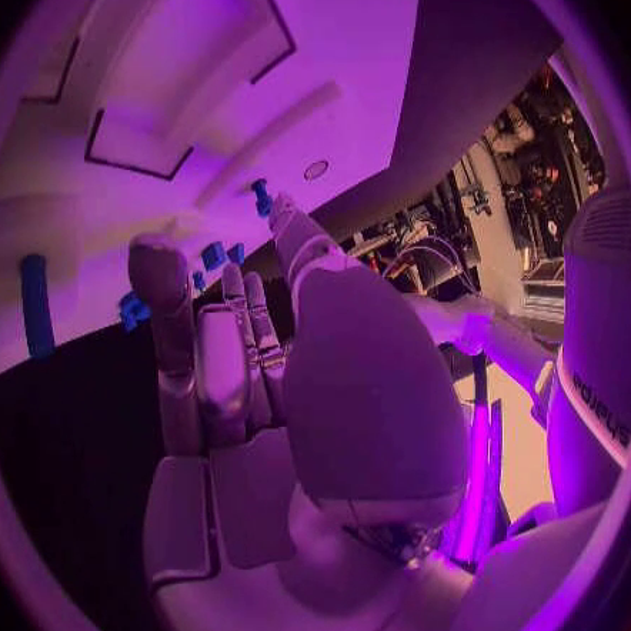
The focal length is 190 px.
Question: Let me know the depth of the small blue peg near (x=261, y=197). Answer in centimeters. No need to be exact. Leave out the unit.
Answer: 12

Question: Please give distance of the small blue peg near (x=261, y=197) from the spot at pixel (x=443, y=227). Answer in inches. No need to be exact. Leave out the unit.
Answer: 25

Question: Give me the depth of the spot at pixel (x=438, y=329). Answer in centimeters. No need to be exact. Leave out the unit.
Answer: 41

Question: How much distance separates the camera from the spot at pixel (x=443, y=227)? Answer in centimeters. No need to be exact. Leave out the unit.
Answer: 52

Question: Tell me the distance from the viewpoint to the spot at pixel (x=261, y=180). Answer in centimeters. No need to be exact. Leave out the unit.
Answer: 12

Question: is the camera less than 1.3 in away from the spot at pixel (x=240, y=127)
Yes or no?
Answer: no

